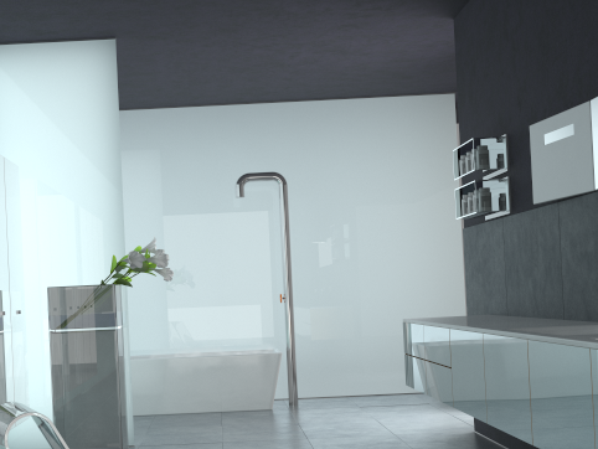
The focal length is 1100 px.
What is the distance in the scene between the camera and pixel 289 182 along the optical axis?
14.1 meters

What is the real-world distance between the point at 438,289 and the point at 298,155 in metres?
2.45

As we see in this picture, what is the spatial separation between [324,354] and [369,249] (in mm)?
1435

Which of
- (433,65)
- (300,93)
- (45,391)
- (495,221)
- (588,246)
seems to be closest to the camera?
(588,246)

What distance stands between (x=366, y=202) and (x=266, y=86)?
2121 mm

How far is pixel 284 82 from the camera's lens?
12.9 metres

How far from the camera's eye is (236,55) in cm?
1128

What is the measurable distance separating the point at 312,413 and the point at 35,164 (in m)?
4.26

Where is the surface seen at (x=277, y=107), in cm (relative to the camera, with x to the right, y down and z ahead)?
(-28, -149, 1411)

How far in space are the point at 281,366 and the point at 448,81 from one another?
13.3 feet

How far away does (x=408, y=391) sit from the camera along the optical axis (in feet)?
45.9

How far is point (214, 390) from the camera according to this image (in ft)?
41.5

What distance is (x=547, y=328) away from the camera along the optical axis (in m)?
6.41

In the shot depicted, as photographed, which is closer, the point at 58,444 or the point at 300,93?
the point at 58,444

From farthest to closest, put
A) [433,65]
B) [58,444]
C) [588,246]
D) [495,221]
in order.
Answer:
[433,65], [495,221], [588,246], [58,444]

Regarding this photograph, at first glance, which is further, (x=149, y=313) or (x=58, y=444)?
(x=149, y=313)

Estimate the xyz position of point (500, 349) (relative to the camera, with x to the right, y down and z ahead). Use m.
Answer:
(1.10, 0.69, 6.15)

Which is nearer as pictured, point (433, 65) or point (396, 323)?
point (433, 65)

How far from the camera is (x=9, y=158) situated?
32.9 ft

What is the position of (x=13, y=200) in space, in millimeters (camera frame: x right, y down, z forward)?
(-2423, -209, 9175)

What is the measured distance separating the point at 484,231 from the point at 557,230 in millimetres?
1980

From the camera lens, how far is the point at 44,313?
995cm

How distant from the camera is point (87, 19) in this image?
9461mm
